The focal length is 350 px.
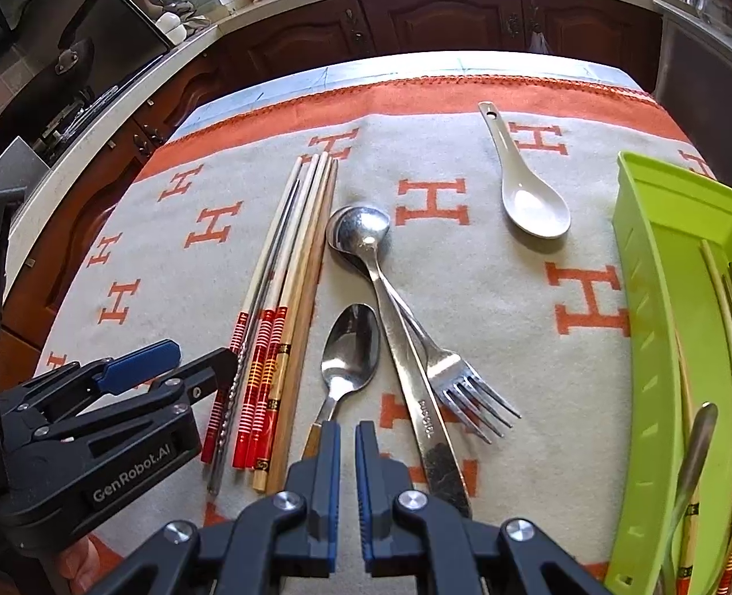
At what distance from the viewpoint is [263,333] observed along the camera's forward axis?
18.7cm

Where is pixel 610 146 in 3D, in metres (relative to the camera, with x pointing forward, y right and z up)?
(0.217, 0.201, 0.130)

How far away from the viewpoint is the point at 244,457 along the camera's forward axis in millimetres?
151

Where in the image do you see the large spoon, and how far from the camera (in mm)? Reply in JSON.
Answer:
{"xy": [372, 254], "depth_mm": 190}

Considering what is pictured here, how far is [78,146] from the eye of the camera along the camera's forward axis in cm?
34.5

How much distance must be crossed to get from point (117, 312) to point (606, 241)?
1.198 feet

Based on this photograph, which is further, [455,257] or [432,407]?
[455,257]

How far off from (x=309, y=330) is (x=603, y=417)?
156 mm

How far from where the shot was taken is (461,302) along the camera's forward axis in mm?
175

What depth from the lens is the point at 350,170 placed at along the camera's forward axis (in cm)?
25.5

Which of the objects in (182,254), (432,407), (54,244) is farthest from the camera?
(54,244)

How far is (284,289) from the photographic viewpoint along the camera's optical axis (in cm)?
20.1

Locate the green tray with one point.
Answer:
[648,381]

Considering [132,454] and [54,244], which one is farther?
[54,244]

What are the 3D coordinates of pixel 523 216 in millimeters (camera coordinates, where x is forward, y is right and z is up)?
(190, 93, 50)

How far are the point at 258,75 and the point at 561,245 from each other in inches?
35.30

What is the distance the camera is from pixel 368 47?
0.687m

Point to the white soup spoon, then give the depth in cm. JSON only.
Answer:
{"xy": [527, 197], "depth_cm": 20.0}

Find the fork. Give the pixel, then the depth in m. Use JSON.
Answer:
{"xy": [464, 387], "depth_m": 0.150}

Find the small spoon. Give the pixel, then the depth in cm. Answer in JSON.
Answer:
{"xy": [350, 346], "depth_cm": 16.7}

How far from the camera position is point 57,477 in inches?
2.35

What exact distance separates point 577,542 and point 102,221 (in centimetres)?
63.7
